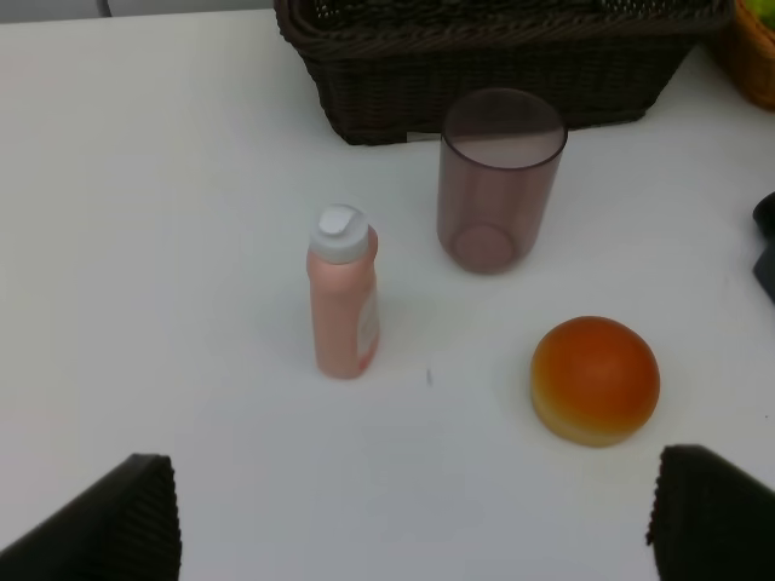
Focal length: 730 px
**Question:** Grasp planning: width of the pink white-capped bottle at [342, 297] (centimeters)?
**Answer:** about 3cm

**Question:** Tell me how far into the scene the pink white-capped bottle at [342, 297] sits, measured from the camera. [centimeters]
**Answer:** about 35cm

